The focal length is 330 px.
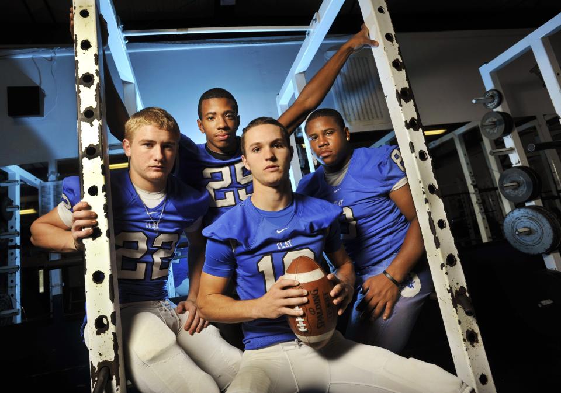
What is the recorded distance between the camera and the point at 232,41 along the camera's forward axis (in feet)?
13.6

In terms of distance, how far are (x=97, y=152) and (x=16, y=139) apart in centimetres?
366

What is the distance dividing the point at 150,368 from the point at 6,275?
4.61 metres

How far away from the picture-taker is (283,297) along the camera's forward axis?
1022 mm

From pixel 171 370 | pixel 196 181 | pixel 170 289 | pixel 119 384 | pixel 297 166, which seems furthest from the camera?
pixel 170 289

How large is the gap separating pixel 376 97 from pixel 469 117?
4.99ft

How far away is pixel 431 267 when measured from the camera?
1.14 metres

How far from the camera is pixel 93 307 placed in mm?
905

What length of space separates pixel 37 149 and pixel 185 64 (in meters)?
1.92

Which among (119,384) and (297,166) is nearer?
(119,384)

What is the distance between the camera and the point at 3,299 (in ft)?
11.7

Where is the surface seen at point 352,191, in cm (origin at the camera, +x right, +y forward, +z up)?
(37, 174, 2)

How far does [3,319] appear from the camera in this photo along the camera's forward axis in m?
3.75

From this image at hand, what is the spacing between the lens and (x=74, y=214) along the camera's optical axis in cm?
94

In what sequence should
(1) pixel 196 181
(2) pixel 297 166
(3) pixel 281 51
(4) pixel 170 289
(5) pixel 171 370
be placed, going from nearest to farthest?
(5) pixel 171 370
(1) pixel 196 181
(2) pixel 297 166
(4) pixel 170 289
(3) pixel 281 51

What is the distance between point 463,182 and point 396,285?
835 centimetres

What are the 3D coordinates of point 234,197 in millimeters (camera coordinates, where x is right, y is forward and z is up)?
(-236, 1688, -6)

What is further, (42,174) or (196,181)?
(42,174)

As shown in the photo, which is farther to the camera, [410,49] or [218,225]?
[410,49]

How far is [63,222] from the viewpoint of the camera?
1232mm

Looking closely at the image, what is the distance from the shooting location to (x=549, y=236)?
2.78m

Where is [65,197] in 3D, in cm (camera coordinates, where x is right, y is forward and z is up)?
(-80, 123, 0)

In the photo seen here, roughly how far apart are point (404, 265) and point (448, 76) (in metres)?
4.34
